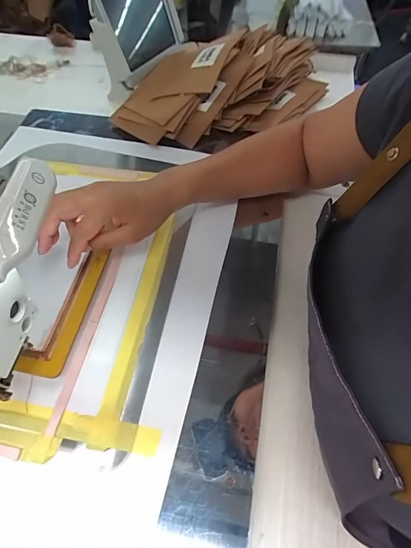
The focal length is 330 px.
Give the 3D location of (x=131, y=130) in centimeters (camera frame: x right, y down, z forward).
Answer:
(-11.7, -22.7, 52.2)

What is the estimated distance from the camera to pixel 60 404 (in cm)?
33.4

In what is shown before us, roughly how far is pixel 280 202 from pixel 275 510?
1.228 feet

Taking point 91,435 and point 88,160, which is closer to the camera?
point 91,435

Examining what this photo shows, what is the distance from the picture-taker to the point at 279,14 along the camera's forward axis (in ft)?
4.717

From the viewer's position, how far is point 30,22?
1.623 meters

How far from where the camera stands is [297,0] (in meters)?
1.375

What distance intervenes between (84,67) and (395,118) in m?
0.663

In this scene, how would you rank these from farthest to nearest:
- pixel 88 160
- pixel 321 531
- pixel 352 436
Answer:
pixel 88 160, pixel 321 531, pixel 352 436

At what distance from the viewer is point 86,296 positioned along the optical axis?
14.90 inches

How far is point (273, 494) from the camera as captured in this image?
30.4cm

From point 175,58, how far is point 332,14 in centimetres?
121.0

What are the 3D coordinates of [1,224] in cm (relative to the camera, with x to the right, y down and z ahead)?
(-12.9, -3.1, 20.8)

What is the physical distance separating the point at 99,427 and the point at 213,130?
0.457 m

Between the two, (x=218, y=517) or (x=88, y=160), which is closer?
(x=218, y=517)

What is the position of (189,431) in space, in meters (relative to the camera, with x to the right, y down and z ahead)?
(-0.016, 0.154, 0.323)

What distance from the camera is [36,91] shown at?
69.3 cm

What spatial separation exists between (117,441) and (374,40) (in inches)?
71.04

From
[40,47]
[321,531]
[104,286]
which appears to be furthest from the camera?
[40,47]

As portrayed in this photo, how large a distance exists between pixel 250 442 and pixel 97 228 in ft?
1.562

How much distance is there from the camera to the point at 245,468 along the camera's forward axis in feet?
1.008

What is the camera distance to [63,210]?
0.335m

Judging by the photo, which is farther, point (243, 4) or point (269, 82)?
point (243, 4)
